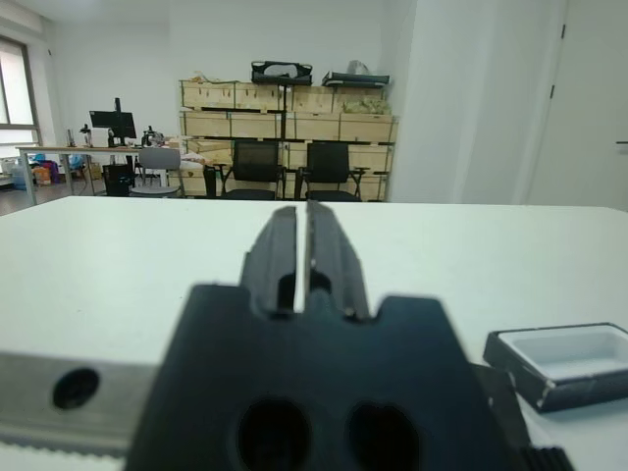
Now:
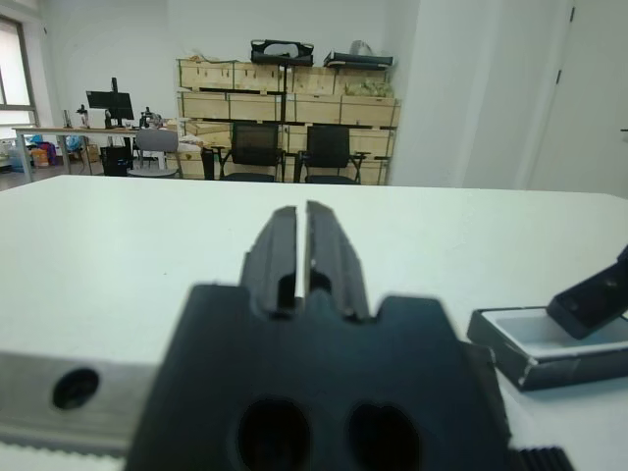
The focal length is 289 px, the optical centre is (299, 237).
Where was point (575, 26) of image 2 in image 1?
[568, 42]
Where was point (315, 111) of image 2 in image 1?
[314, 128]
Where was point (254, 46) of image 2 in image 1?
[254, 67]
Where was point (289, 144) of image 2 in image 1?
[290, 161]
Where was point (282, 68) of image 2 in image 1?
[281, 87]
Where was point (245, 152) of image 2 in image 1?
[246, 169]
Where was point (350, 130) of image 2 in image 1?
[349, 147]
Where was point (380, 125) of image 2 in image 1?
[378, 141]
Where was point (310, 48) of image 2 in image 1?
[309, 69]
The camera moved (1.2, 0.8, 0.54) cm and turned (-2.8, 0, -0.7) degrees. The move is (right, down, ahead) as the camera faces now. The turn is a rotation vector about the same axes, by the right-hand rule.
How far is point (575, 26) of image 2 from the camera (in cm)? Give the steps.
Same point in image 1: (568, 42)
Lens distortion: too large to triangulate
Depth ≈ 210.0 cm
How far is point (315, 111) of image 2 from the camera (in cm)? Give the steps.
Same point in image 1: (314, 128)
Lens distortion: small
Without the rotation = (314, 128) rotated by (2.8, 0, 0.7) degrees = (316, 112)
Shift in x = 316 - 315 = 1 px, too small to triangulate
Depth ≈ 289.5 cm
